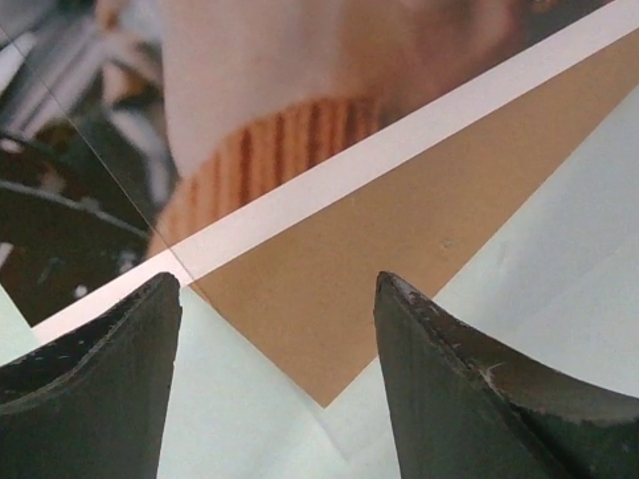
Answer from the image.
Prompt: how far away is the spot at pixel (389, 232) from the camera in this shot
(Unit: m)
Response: 0.241 m

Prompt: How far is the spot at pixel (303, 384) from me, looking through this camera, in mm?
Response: 244 mm

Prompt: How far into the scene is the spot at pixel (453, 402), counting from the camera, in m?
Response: 0.087 m

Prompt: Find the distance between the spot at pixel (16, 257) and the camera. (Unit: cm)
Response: 19.0 cm

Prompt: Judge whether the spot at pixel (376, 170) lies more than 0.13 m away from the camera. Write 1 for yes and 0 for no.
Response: 1

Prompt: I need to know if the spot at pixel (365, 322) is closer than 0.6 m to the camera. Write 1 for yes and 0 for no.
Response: 1

